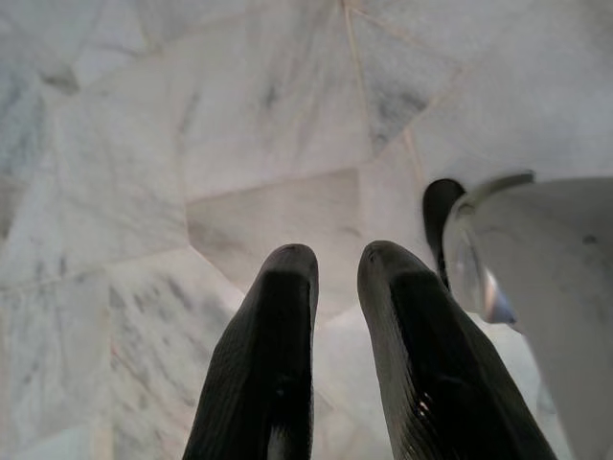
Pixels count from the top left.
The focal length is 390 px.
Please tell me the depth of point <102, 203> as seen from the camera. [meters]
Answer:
Around 0.848 metres.
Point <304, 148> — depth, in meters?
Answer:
Around 0.690 metres.
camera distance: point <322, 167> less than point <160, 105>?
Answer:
Yes.
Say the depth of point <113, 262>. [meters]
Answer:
Around 0.841 metres.
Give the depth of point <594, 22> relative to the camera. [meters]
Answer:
Around 0.556 metres.
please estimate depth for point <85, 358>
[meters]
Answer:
Around 0.875 metres.
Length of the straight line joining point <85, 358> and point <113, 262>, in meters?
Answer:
Around 0.238 metres.
